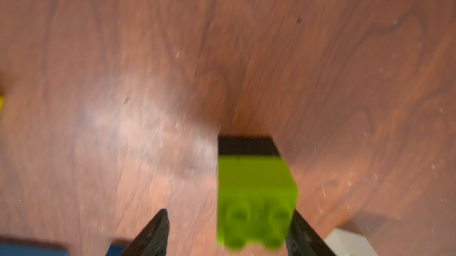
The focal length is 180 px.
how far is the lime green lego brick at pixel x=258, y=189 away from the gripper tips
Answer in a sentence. From the fingertips, the distance to the lime green lego brick at pixel x=258, y=189 comes to 4.0 centimeters.
